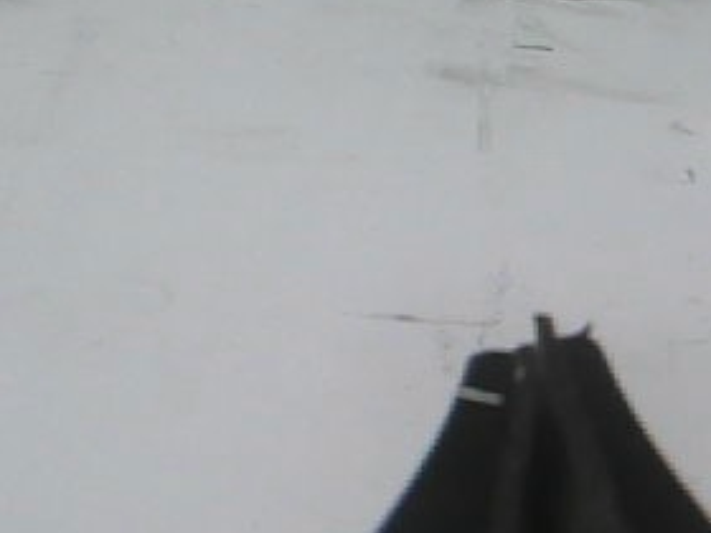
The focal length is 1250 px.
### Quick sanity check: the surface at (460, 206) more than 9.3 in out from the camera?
Yes

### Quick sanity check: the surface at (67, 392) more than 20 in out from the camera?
No

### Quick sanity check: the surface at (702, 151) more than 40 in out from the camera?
No

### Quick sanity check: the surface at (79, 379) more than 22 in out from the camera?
No

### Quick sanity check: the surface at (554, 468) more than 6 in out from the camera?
No

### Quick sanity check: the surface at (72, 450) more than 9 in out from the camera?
Yes

